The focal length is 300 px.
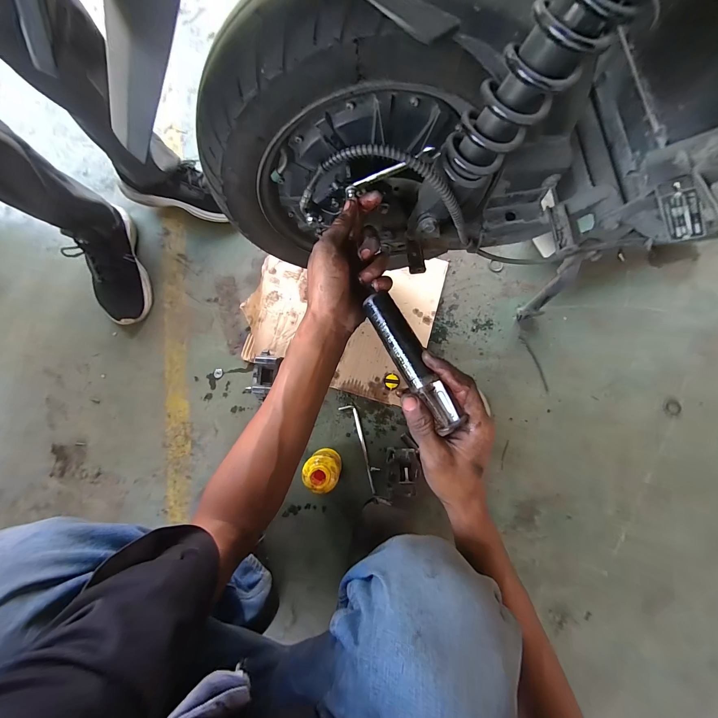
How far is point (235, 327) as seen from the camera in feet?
2.220

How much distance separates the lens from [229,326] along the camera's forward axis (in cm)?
67.6

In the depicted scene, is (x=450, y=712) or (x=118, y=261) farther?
(x=118, y=261)

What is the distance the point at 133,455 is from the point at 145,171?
0.577 metres

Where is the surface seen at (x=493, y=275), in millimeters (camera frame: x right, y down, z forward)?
(315, -196, 708)

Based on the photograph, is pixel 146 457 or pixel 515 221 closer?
pixel 515 221

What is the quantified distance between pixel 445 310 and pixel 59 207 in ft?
2.452

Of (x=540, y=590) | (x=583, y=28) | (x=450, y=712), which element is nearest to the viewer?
(x=450, y=712)

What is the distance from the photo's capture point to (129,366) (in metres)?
0.656

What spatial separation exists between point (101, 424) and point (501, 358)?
34.02 inches

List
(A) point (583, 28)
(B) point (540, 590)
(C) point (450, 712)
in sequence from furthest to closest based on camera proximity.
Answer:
(B) point (540, 590), (A) point (583, 28), (C) point (450, 712)

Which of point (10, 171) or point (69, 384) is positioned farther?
point (69, 384)

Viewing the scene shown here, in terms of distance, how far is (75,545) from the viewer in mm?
249

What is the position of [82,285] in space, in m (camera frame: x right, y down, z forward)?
(-0.620, -0.166, 0.679)

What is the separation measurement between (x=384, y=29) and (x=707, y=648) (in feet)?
3.494

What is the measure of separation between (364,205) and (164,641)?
40.0 centimetres

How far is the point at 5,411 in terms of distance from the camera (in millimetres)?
628

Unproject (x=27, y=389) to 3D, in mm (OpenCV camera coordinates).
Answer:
(-684, 62, 624)

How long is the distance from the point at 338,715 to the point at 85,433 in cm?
68.8

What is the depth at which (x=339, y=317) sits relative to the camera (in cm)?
30.6

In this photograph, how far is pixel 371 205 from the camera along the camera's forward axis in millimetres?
322

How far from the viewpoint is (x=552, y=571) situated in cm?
59.9

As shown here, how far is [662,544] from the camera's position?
0.596 metres
